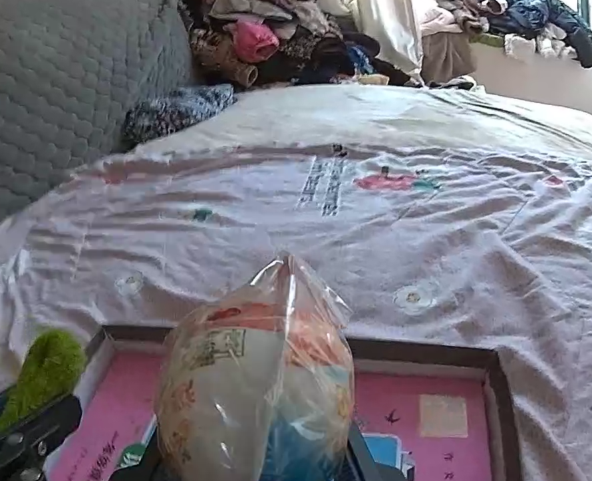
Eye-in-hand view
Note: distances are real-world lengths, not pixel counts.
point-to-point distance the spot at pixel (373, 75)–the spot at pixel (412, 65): 0.42 m
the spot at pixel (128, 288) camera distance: 0.37 m
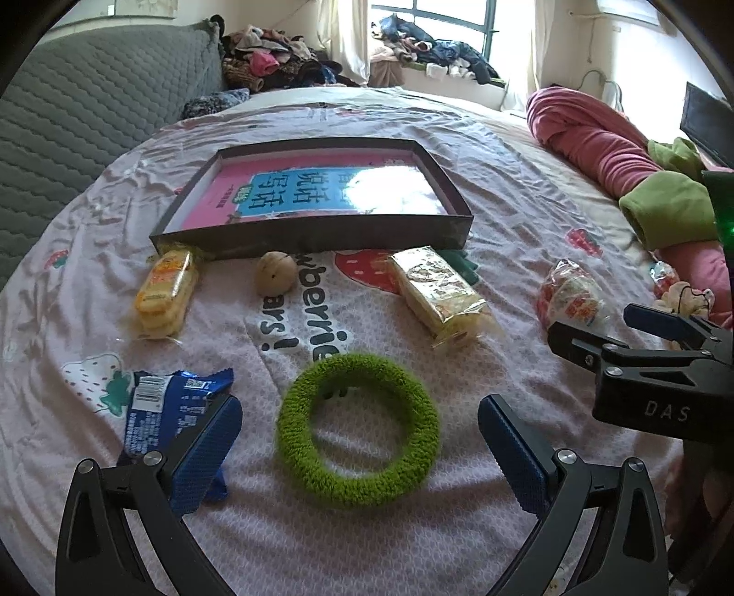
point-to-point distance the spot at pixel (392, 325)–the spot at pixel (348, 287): 0.05 m
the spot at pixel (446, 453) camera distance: 0.12 m
